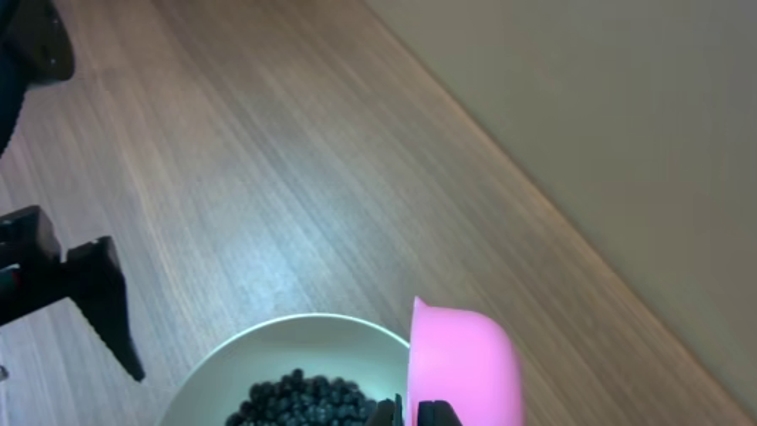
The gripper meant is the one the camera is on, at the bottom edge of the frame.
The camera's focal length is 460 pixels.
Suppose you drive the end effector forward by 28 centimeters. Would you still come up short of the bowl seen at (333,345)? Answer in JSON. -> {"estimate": false}
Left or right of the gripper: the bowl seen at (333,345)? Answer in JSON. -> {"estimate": "left"}
